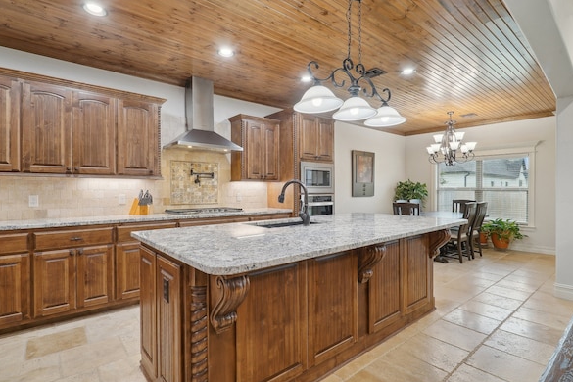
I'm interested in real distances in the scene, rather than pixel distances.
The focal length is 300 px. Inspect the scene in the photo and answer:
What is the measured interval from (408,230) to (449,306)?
165 centimetres

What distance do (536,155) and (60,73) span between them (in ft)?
26.1

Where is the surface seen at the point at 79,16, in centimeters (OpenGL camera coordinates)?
(-181, 153, -256)

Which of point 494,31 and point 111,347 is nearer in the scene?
point 111,347

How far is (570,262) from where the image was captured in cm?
352

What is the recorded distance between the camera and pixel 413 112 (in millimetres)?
5922

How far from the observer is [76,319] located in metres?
2.92

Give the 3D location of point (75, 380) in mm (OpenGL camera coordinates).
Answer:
(-1429, -1286, -1969)

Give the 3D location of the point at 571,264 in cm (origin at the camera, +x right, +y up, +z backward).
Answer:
(329, -86, -351)

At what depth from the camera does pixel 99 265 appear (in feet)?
9.83

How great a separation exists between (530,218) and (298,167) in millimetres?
4995

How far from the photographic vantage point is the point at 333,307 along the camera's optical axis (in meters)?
2.02

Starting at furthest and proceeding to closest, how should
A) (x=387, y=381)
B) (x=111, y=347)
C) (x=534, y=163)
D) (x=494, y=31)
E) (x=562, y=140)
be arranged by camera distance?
(x=534, y=163) → (x=562, y=140) → (x=494, y=31) → (x=111, y=347) → (x=387, y=381)

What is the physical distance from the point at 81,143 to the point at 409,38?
3599mm

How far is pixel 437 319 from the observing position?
114 inches

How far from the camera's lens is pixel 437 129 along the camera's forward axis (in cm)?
737

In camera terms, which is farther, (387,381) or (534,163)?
(534,163)

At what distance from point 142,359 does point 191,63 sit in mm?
3120

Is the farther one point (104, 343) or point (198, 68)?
point (198, 68)

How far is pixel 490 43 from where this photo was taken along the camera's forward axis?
126 inches

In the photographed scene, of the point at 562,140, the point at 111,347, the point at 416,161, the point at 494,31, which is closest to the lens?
the point at 111,347

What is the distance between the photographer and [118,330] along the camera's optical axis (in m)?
2.69

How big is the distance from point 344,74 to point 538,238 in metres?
5.24
